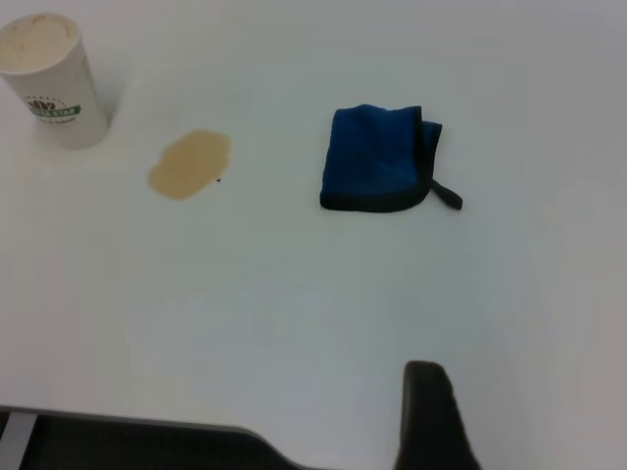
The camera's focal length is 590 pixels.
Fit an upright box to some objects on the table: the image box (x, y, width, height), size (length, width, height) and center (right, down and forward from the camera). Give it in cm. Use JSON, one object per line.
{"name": "blue cloth", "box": [320, 105, 122, 107], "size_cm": [12.0, 10.7, 1.9], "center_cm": [6.8, -7.6, 59.7]}

